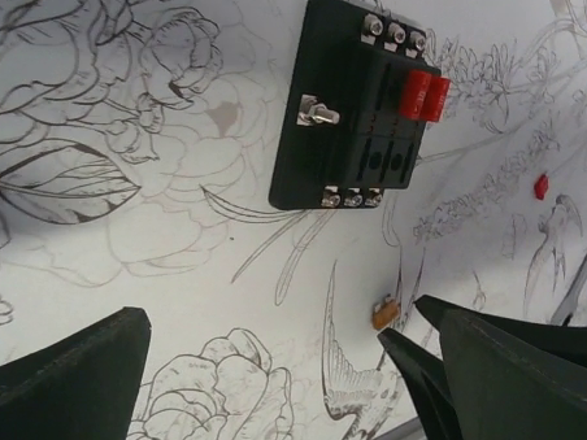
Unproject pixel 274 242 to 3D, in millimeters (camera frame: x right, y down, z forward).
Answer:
(-8, 10, 230)

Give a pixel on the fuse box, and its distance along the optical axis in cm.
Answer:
(349,107), 21.0 cm

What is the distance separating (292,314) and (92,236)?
4.55 inches

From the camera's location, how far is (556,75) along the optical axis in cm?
34.5

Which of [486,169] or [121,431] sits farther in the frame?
[486,169]

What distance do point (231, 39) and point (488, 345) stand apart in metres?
0.133

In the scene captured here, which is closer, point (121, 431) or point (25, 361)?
point (25, 361)

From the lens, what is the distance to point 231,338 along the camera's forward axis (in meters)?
0.234

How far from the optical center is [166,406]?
0.732 ft

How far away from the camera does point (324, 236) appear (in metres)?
0.251

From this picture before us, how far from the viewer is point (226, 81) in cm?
18.7

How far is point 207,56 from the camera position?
179 millimetres

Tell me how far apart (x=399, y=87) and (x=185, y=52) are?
0.092m

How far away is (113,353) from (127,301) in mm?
71

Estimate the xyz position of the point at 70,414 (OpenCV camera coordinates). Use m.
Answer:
(-0.045, 0.040, 0.100)

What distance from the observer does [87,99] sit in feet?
0.518

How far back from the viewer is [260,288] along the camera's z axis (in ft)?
0.770

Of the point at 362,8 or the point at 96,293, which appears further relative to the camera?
the point at 362,8
